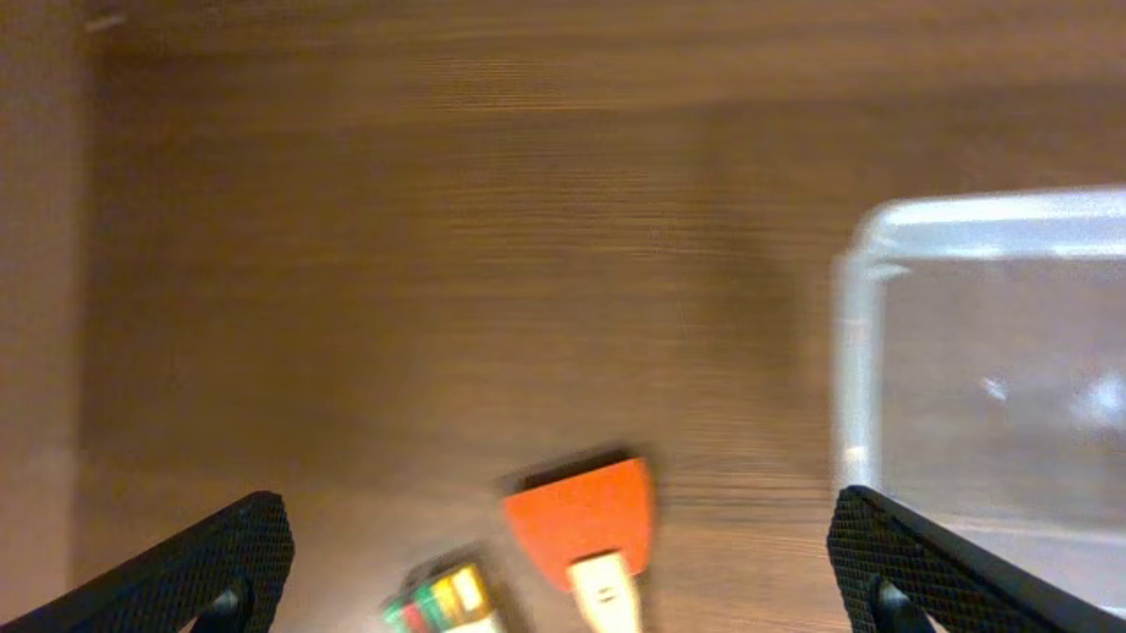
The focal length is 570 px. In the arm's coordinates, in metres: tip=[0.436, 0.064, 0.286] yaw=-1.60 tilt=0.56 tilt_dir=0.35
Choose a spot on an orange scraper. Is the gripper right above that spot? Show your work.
Orange scraper: at (581, 516)
Spot straight below the gripper: (664, 395)
Offset right in the picture ~ -0.053 m
Offset up in the picture ~ -0.079 m
Picture right, in the arm's axes = (cos(yaw), sin(yaw)) = (cos(-1.60), sin(-1.60)) = (-0.029, -1.000)
Picture up, in the arm's axes = (-sin(yaw), cos(yaw)) = (1.000, -0.029)
Move = offset right * picture right + offset up * picture up = -0.053 * (-0.029, -1.000) + (-0.079) * (1.000, -0.029) = (-0.077, 0.055) m
Goal = tip + move = (0.436, 0.064) + (-0.077, 0.055) = (0.359, 0.119) m
Length of the move = sqrt((-0.077)**2 + 0.055**2) = 0.095 m
Lined up (within 0.02 m)? 0.095 >= 0.02, so no
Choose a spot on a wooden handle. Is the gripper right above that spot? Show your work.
Wooden handle: at (604, 586)
Spot straight below the gripper: (664, 395)
Offset right in the picture ~ -0.037 m
Offset up in the picture ~ -0.122 m
Picture right, in the arm's axes = (cos(yaw), sin(yaw)) = (cos(-1.60), sin(-1.60)) = (-0.029, -1.000)
Picture up, in the arm's axes = (-sin(yaw), cos(yaw)) = (1.000, -0.029)
Move = offset right * picture right + offset up * picture up = -0.037 * (-0.029, -1.000) + (-0.122) * (1.000, -0.029) = (-0.121, 0.041) m
Goal = tip + move = (0.436, 0.064) + (-0.121, 0.041) = (0.315, 0.105) m
Length of the move = sqrt((-0.121)**2 + 0.041**2) = 0.128 m
Lined up (within 0.02 m)? 0.128 >= 0.02, so no
